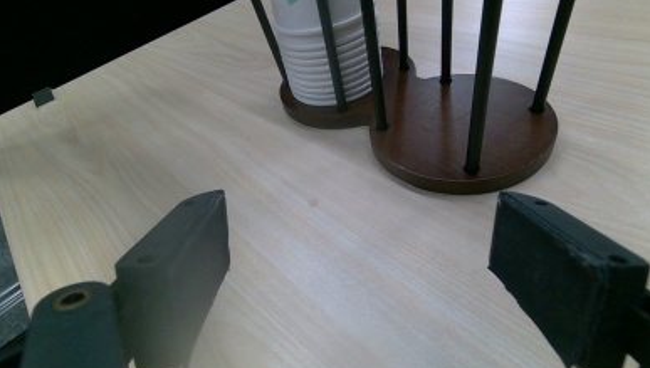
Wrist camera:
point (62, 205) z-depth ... 10.4 inches.
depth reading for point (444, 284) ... 6.3 inches.
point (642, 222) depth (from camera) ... 6.3 inches.
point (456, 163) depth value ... 7.7 inches.
